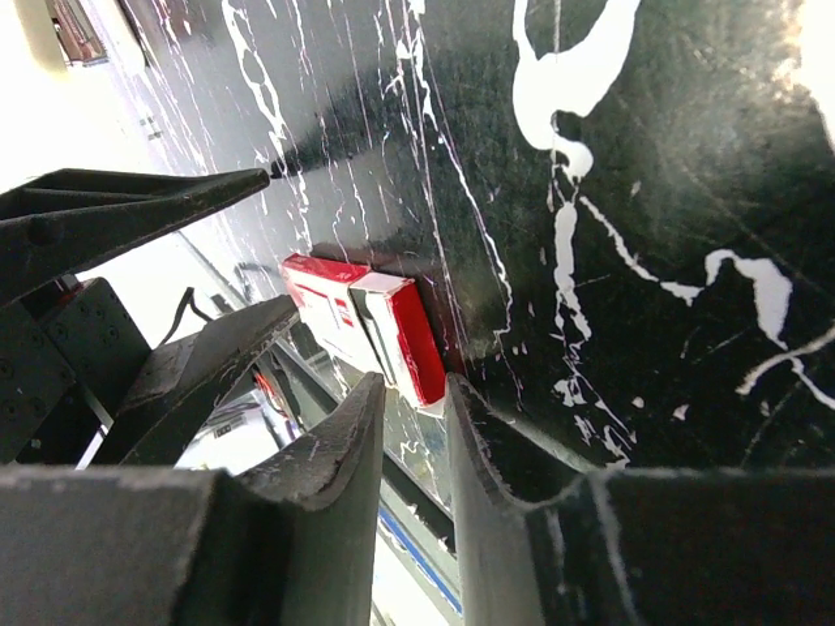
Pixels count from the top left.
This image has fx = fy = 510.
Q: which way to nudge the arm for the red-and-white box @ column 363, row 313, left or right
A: Left
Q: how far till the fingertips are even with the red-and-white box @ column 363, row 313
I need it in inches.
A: About 0.8 in
